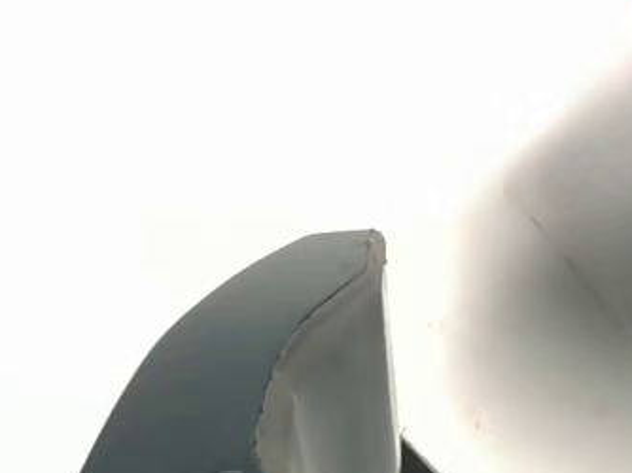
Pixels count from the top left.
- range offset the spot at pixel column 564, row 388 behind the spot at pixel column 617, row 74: 3.7 centimetres
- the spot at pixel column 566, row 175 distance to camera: 22.3 centimetres
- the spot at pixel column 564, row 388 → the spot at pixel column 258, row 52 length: 15.1 centimetres
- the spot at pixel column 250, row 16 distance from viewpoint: 23.7 centimetres
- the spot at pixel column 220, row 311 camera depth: 10.0 centimetres
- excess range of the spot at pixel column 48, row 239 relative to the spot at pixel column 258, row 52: 5.1 centimetres
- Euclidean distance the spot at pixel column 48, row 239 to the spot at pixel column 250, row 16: 12.0 centimetres
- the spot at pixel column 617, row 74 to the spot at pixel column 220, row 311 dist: 15.8 centimetres
